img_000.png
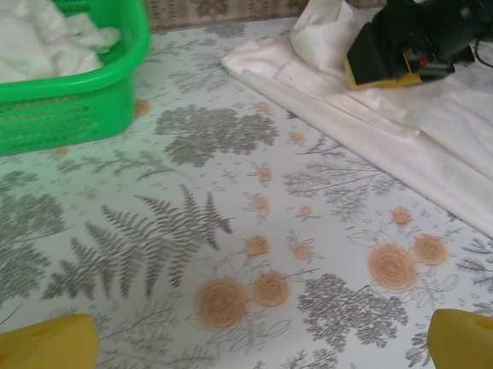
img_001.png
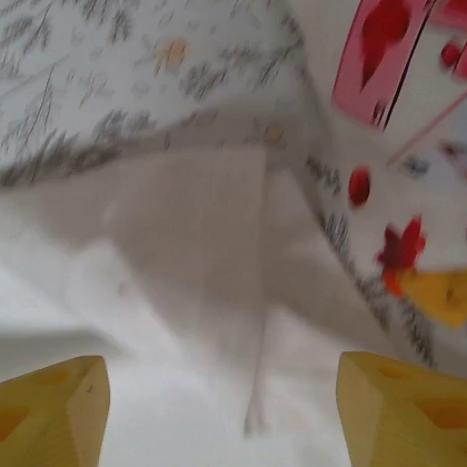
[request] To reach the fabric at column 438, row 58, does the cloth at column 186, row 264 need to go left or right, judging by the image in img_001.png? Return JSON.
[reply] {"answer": "right"}
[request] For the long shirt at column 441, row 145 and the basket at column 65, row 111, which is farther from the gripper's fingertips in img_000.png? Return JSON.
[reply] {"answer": "long shirt"}
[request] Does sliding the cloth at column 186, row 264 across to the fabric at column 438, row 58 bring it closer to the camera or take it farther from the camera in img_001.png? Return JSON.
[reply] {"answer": "closer"}
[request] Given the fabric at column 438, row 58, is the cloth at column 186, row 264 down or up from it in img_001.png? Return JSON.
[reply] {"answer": "down"}
